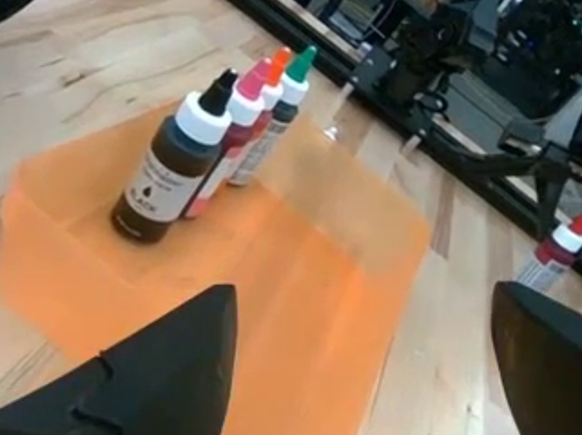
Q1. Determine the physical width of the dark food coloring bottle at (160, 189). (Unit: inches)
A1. 1.3

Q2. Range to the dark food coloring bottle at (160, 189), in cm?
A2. 33.6

